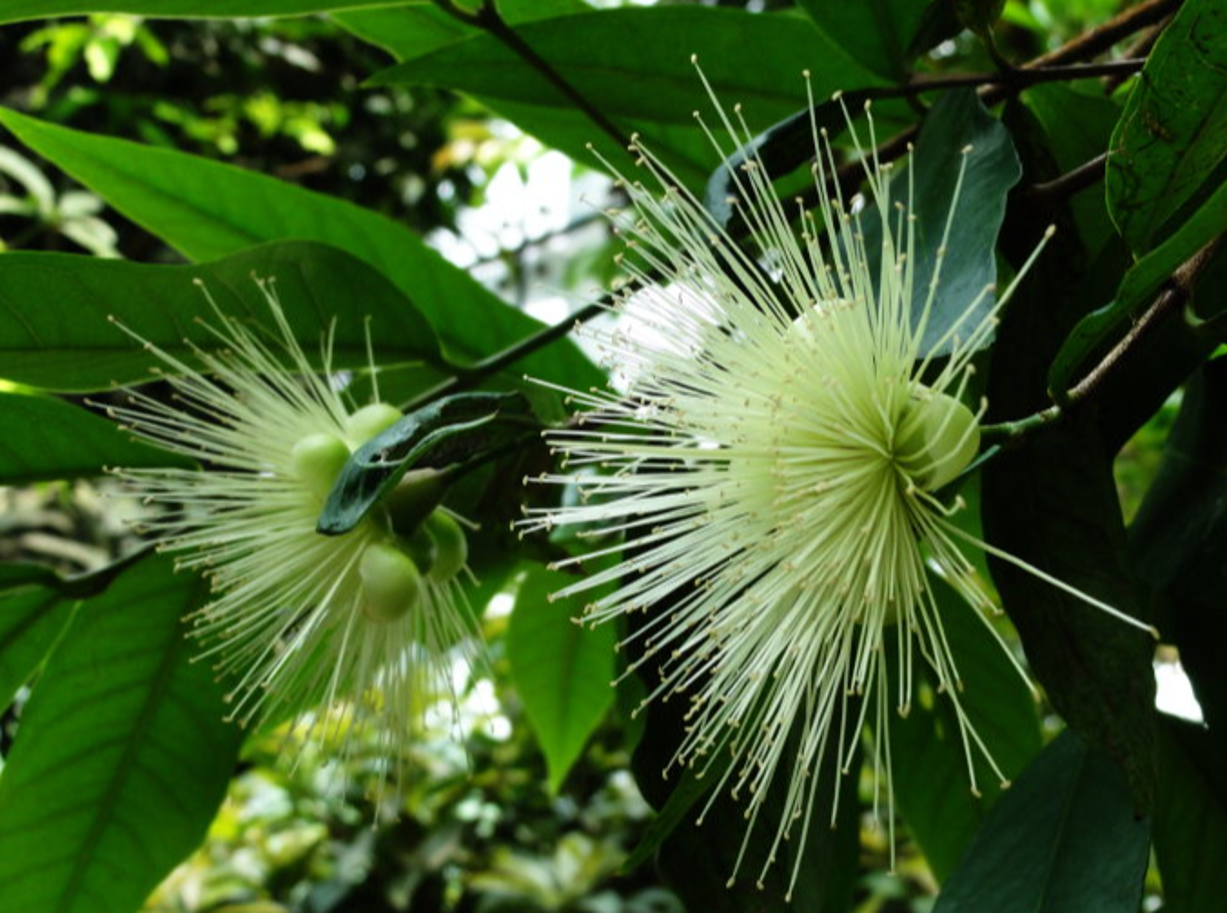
Range to the white pom-pom flower at (777, 478)?
about 0.250 m
Taking 0.49 m as the threshold, is the large leaf at (1064, 532) beyond it from the camera?
no
Tell me how far into the scene the smaller white flower at (276, 554) sits, measured from the camera.
about 0.293 m
What's the distance between the white pom-pom flower at (777, 478) and the smaller white flower at (276, 554)?
about 0.082 m
Tell me how far into the scene the surface at (737, 323) sits, measured from the camera.
about 0.260 m
